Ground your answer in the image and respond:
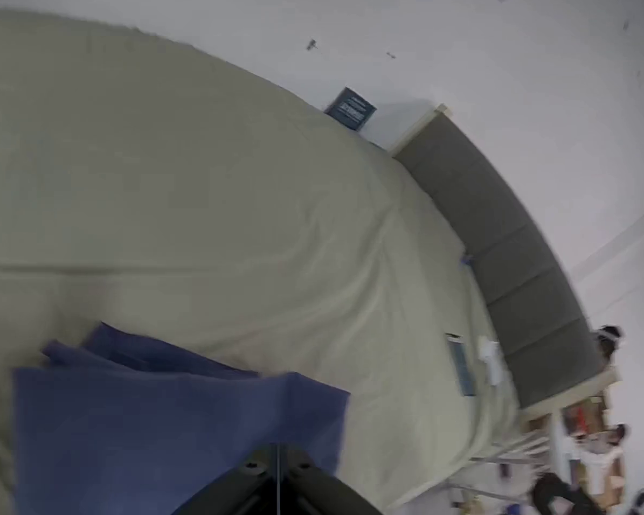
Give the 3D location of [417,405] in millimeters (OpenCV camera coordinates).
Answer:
(156, 223, 426)

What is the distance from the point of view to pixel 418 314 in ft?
1.933

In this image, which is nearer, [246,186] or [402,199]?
[246,186]

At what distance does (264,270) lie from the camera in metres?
0.340

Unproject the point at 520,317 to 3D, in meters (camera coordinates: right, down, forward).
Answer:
(0.590, 0.146, 0.778)

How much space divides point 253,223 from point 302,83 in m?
0.949

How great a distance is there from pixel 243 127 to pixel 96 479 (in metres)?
0.554

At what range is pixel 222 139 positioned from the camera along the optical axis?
1.461 ft

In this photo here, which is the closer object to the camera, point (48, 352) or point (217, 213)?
point (48, 352)

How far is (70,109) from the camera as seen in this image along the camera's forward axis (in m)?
0.266

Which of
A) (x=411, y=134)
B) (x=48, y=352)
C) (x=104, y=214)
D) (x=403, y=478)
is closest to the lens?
(x=48, y=352)

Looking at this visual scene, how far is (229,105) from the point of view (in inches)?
21.67

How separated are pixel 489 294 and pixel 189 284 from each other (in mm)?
889

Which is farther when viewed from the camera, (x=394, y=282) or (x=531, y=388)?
(x=531, y=388)

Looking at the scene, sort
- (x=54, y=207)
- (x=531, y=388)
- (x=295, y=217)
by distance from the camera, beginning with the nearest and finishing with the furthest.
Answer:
(x=54, y=207)
(x=295, y=217)
(x=531, y=388)

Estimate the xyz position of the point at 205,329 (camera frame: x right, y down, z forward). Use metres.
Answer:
(-0.099, 0.060, 0.242)

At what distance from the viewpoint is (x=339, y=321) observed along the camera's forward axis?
39.1cm

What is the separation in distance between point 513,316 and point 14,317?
40.49 inches

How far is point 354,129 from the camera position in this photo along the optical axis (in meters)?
1.311

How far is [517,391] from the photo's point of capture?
70.3 centimetres

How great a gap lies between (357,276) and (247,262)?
8.41 inches

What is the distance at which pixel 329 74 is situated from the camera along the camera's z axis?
107.5 cm

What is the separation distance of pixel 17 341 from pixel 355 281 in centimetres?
42.9
